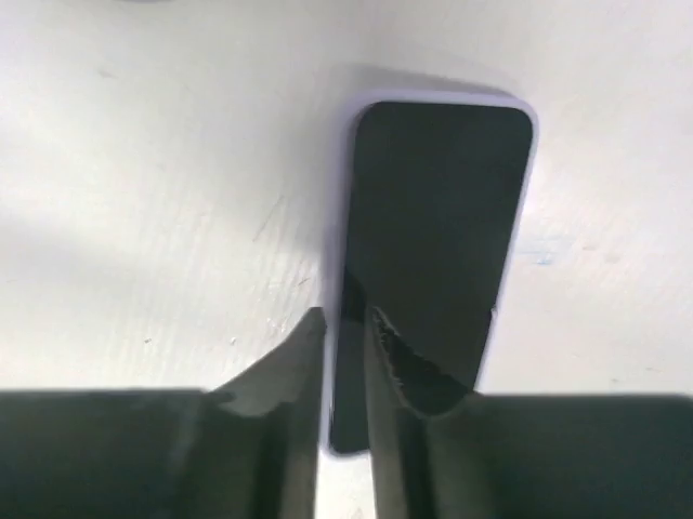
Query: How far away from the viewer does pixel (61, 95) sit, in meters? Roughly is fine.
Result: That's 0.15 meters.
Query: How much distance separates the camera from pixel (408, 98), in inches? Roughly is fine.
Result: Somewhere near 6 inches.
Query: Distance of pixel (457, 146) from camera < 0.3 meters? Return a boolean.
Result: True
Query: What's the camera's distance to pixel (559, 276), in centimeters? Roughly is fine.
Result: Roughly 18 centimeters.
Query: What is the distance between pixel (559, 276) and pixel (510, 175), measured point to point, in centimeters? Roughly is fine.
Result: Best guess: 5 centimeters.
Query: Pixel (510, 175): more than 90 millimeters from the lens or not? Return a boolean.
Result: True
